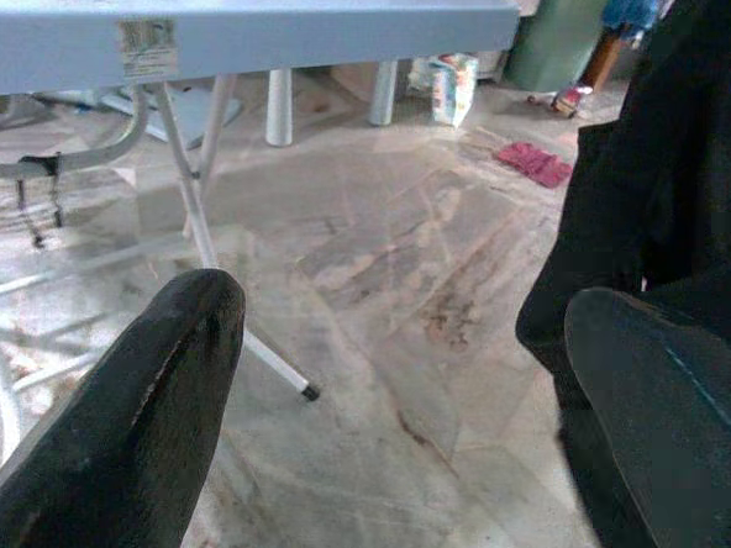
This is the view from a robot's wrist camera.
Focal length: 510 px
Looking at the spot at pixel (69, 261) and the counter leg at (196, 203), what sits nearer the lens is the counter leg at (196, 203).
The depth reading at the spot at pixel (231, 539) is 79cm.
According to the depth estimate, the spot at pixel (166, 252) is 119cm from the camera.
